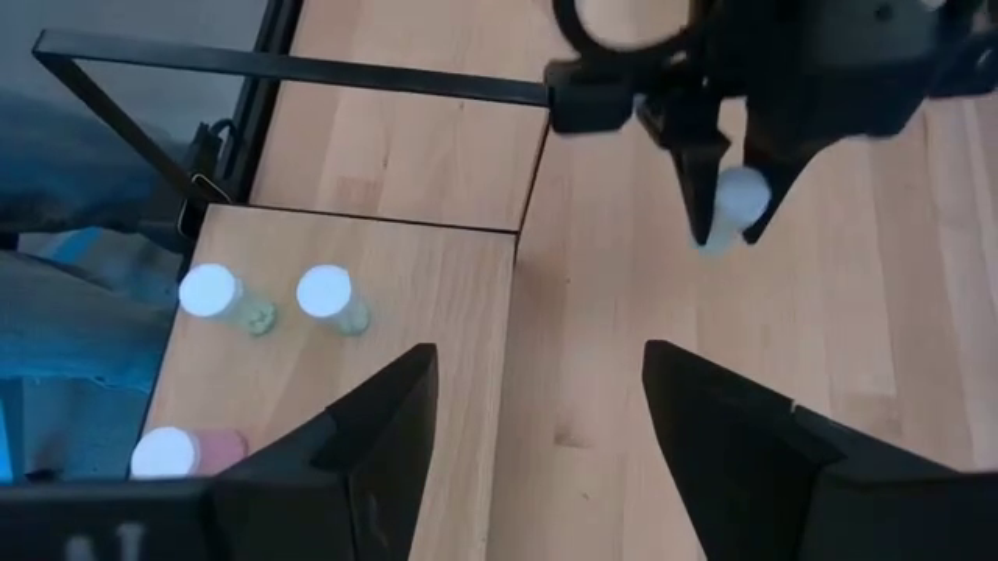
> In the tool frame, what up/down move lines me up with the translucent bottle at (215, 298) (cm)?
The gripper should go 3.8cm down.
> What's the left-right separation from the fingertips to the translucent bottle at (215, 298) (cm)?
About 14.6cm left.
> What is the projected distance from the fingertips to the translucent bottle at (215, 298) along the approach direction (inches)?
Approx. 5.0in.
